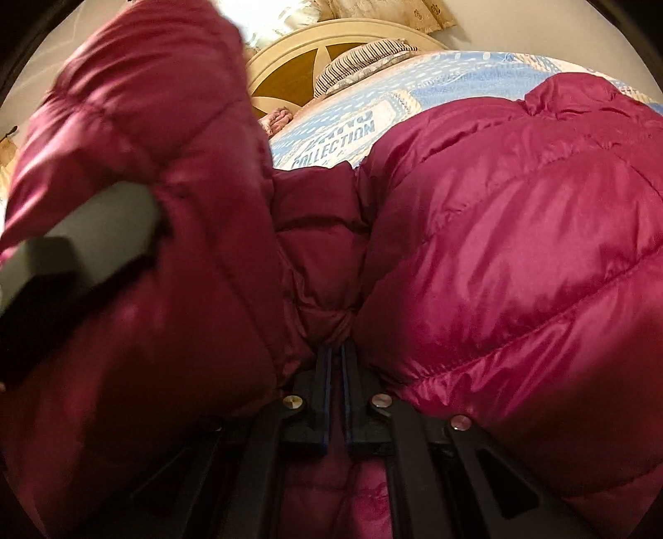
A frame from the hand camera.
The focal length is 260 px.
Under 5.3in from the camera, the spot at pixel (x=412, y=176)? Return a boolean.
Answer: true
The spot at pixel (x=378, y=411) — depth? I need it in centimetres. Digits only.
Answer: 7.1
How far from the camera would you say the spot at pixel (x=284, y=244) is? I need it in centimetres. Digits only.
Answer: 11.6
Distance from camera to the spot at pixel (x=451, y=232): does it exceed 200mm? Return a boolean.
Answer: false
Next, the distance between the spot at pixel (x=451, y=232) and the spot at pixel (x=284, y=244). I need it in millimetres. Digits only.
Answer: 72
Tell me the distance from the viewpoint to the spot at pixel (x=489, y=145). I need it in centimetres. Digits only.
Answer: 7.9
